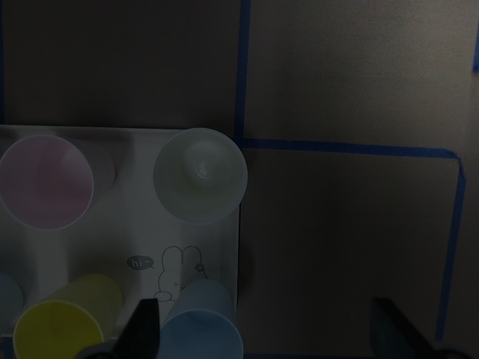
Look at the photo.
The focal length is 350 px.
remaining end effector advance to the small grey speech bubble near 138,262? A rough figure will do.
20cm
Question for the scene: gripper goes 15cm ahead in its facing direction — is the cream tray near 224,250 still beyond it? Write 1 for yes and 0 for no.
1
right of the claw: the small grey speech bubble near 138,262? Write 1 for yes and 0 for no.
0
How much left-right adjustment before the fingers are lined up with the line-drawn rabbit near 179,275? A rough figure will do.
left: 8cm
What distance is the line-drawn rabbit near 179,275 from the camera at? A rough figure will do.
37cm
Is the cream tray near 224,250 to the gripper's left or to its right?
left
